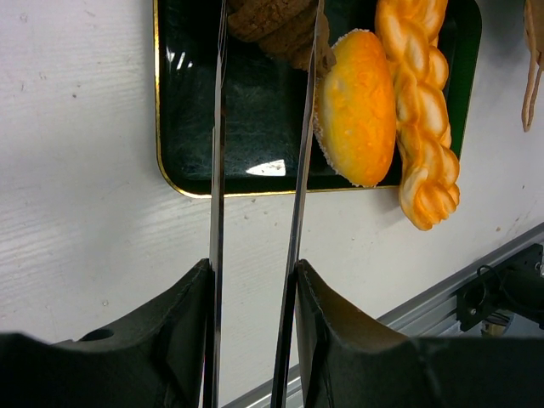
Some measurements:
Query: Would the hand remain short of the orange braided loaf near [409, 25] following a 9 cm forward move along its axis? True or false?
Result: True.
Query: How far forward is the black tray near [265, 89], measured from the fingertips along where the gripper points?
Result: 16.0 cm.
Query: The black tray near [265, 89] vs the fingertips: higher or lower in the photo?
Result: Higher.
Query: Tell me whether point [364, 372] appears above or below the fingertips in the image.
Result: Below.
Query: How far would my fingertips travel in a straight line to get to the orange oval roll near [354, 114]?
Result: 14.7 cm.
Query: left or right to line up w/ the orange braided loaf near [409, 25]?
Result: Right.
